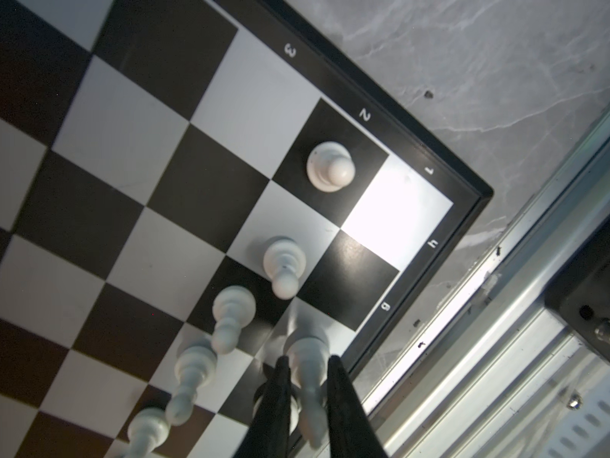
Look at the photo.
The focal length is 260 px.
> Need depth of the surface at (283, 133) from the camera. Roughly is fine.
89 mm
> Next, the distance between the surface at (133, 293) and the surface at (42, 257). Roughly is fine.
32 mm
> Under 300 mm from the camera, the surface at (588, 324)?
yes
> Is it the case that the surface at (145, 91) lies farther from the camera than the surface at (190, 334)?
no
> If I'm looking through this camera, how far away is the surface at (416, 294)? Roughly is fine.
111 mm
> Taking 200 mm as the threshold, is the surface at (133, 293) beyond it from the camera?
no
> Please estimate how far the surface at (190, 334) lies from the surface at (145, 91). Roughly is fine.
84 mm
